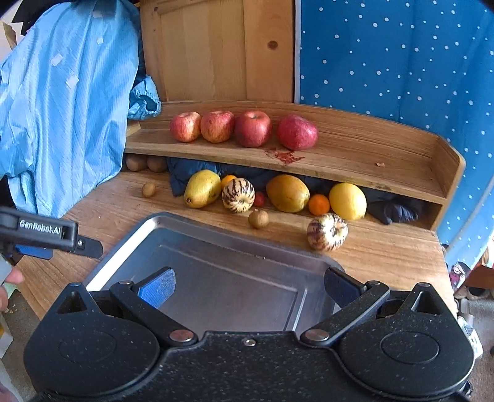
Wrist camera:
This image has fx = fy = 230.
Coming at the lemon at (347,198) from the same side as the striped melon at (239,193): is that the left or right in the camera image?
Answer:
left
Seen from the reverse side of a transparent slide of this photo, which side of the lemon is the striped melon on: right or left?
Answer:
right
